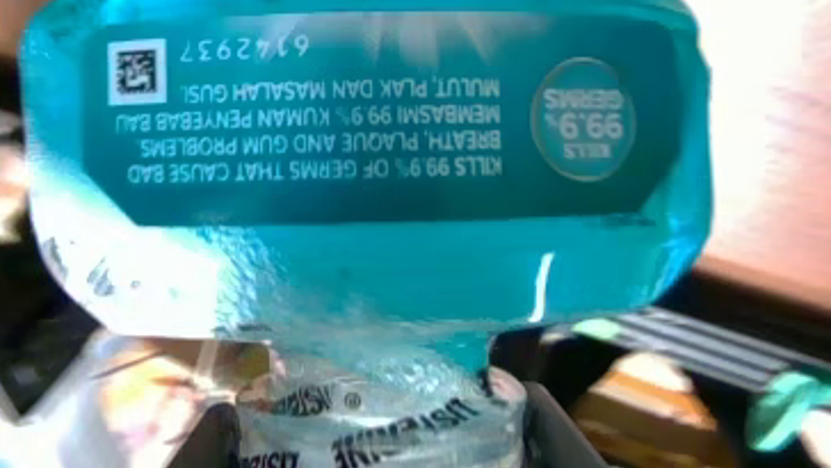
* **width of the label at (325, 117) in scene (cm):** 1.9
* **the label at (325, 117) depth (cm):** 6.8
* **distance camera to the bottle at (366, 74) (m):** 0.067
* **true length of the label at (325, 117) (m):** 0.058
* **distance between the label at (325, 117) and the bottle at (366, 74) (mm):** 5
